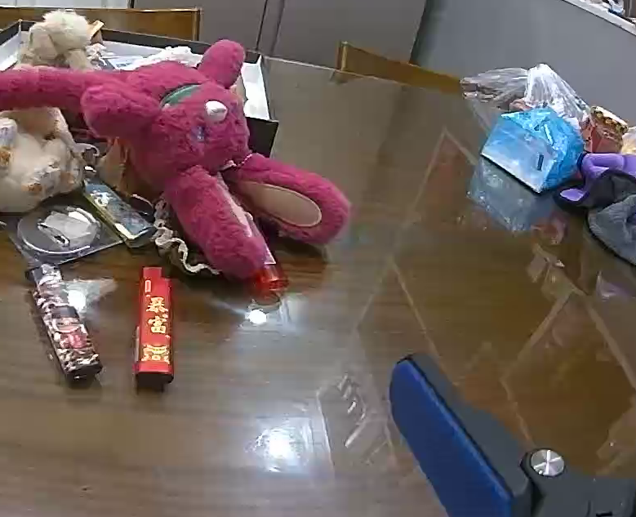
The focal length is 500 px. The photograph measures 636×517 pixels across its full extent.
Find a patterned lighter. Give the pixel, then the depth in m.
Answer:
(65, 325), 0.227 m

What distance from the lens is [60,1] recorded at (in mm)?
1494

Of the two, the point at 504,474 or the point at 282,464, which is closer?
the point at 504,474

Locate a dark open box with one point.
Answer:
(258,110)

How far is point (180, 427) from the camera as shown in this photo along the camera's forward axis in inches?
8.75

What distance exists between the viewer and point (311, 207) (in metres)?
0.338

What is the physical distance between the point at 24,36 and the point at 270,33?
1.033 m

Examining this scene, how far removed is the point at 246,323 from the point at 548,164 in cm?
45.2

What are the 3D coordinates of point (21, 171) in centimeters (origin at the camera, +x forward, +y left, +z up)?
(26.4, 17.9, 5.2)

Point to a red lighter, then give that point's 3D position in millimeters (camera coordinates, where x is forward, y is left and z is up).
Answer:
(155, 329), at (245, 82, -37)

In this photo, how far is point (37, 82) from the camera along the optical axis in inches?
10.21

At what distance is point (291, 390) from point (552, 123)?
19.97 inches

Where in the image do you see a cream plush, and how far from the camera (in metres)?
[20, 166], 0.263 metres

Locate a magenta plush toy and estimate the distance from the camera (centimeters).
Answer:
(175, 133), 28.0 centimeters

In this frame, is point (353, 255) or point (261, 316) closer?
point (261, 316)

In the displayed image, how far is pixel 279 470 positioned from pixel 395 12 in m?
1.529

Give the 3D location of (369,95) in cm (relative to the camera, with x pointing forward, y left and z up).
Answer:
(68.6, -8.0, 22.6)

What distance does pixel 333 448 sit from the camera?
24.1 cm

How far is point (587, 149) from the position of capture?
2.086 feet

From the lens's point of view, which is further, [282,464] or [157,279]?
[157,279]

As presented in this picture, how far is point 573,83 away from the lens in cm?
99.4

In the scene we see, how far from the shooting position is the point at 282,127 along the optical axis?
516mm

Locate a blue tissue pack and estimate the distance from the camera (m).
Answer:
(531, 141), 0.575 m
